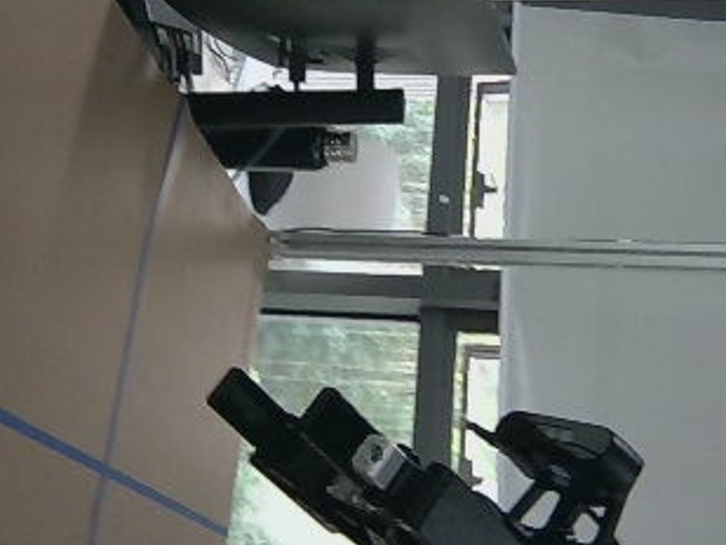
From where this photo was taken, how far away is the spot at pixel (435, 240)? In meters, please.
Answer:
1.44 meters
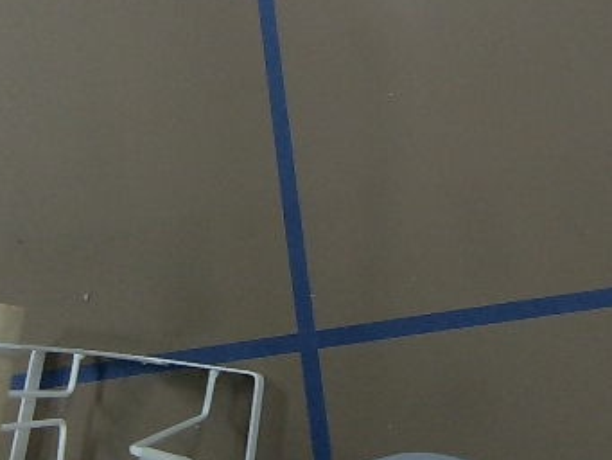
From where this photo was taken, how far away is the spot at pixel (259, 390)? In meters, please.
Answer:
0.46 meters
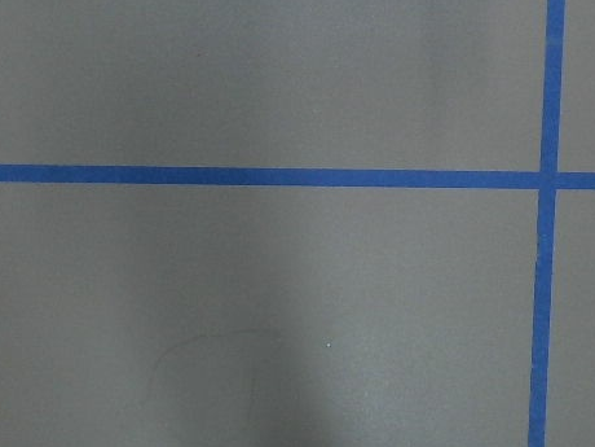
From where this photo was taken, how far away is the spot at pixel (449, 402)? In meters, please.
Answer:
0.36 meters
